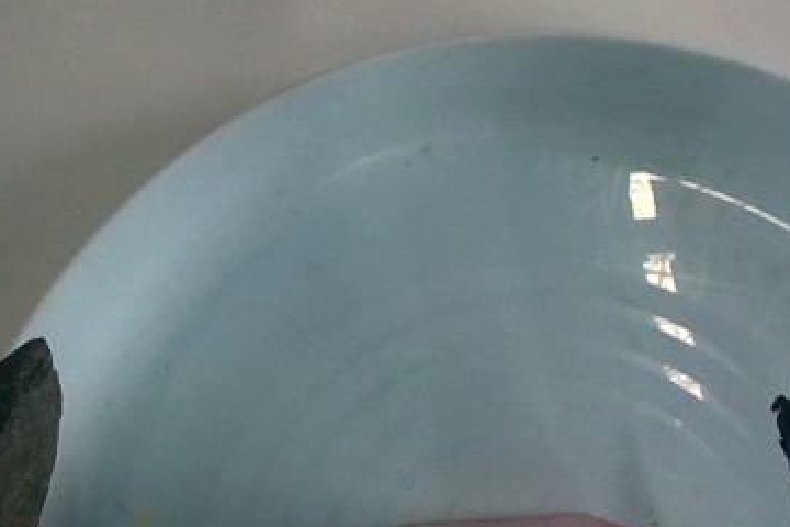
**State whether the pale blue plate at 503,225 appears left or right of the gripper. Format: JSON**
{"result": "right"}

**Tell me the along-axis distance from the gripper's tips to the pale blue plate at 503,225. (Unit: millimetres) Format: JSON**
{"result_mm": 54}

